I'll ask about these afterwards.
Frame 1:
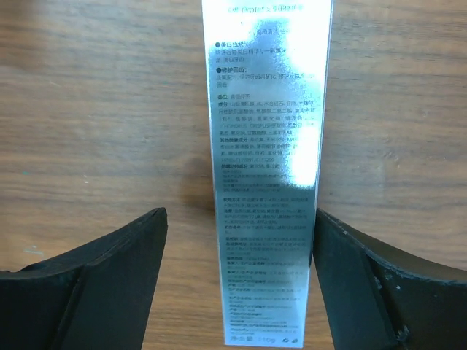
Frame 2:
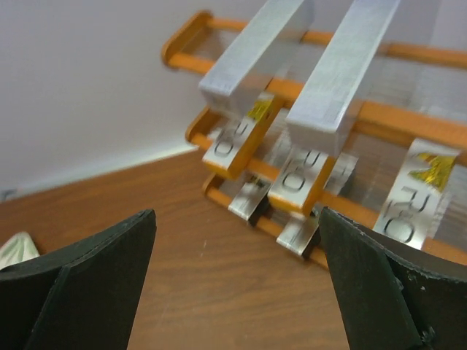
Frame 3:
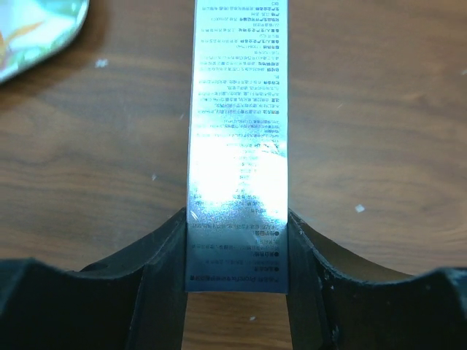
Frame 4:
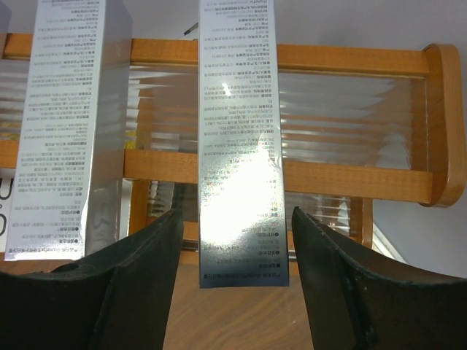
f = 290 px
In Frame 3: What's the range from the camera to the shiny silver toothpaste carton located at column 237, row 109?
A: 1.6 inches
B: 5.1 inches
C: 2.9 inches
B
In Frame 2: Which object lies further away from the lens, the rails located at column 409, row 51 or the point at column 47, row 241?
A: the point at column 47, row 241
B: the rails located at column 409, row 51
A
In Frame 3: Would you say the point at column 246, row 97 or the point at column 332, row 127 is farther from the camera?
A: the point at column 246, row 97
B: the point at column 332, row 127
B
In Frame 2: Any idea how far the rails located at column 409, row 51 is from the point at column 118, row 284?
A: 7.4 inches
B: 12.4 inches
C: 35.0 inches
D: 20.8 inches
B
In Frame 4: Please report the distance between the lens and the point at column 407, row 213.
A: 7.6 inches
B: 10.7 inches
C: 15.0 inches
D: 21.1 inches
C
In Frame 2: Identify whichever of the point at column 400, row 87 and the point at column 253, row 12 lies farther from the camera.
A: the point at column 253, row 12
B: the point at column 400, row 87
A
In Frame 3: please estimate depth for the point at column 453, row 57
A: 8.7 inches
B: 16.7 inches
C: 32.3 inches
A
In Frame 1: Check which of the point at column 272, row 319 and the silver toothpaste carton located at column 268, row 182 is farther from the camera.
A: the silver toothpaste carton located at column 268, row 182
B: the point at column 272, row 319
B
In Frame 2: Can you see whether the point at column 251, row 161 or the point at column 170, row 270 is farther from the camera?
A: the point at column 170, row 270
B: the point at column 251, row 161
A
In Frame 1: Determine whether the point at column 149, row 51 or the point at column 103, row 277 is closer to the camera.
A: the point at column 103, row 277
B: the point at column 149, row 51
A
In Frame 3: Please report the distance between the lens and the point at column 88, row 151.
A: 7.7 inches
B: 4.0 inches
A
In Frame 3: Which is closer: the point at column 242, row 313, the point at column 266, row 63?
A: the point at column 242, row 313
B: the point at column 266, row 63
B
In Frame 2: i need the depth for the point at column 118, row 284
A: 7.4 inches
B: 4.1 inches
B
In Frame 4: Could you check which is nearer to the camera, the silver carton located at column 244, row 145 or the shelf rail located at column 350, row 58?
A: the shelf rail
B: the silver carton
B
